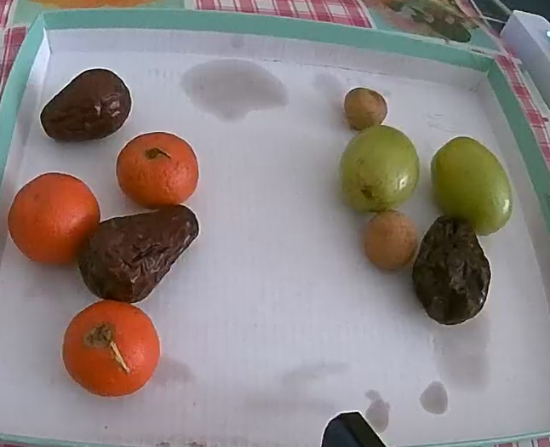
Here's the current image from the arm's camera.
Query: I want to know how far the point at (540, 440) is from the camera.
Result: around 22.3 centimeters
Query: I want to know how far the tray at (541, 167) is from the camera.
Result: around 28.3 centimeters
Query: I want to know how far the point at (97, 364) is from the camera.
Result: around 17.1 centimeters
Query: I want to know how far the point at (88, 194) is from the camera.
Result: around 20.5 centimeters
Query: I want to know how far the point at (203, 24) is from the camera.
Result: around 29.0 centimeters
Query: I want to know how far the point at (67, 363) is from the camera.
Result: around 17.5 centimeters
